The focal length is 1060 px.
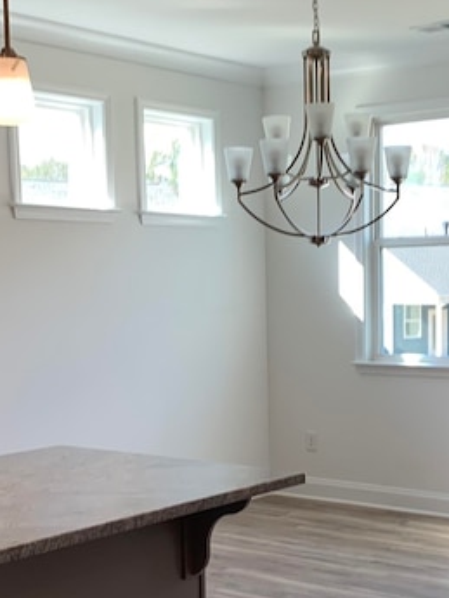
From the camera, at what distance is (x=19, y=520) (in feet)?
7.60

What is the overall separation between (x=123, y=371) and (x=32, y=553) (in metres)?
3.74

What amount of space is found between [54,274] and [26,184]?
464 millimetres

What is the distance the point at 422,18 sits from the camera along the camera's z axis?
5327 mm

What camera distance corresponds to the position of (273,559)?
5226 mm

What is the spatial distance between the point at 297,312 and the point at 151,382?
3.83 ft

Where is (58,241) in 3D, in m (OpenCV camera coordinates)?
(-0.84, -0.28, 5.48)

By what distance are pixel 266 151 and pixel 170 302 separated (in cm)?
177

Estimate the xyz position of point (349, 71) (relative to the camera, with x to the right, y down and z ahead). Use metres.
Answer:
(0.75, -1.35, 6.41)

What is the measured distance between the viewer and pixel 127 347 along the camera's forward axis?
5.87 meters

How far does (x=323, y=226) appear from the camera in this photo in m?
6.54

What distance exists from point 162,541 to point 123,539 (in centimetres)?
14

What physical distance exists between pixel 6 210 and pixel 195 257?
4.54 feet

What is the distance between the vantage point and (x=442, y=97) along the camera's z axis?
601 cm

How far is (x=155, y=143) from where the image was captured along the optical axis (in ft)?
20.3

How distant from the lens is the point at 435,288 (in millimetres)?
6126

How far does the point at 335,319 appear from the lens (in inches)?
256

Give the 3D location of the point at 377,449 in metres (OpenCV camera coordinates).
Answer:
(0.93, 0.92, 6.35)

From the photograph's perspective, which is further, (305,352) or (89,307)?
(305,352)
